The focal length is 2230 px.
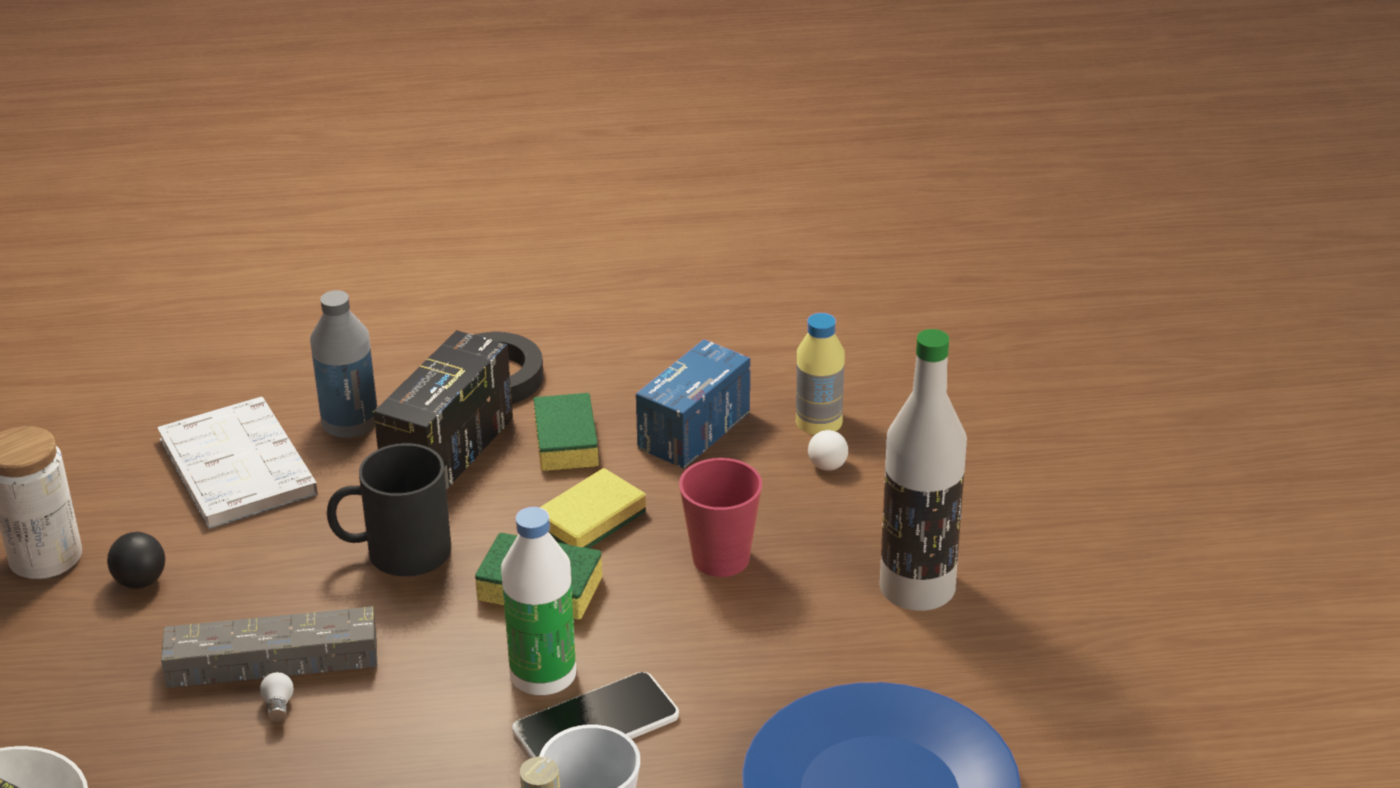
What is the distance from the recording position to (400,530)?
7.281 ft

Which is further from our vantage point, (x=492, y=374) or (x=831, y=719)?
(x=492, y=374)

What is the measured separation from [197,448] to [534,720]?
564mm

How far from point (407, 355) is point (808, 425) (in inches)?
18.96

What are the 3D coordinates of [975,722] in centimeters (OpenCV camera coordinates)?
(25.3, 30.2, 204.9)

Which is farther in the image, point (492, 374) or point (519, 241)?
point (519, 241)

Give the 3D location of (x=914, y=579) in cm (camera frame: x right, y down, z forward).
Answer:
(21.0, 18.2, 218.3)

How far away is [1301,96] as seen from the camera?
3052 mm

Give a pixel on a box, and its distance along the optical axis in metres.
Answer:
(451,402), 2.327 metres

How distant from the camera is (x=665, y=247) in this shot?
275.4 cm

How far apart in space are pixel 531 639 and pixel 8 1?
1734 mm

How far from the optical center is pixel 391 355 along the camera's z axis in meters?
2.571

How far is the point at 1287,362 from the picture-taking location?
100.11 inches

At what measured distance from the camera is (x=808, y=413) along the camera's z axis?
242.7 centimetres

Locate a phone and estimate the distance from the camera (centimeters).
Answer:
[602,706], 208.8 centimeters

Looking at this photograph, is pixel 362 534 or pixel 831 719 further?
pixel 362 534

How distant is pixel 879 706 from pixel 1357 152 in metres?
1.256

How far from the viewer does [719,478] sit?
225.7 centimetres

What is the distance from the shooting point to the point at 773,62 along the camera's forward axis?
3.147m
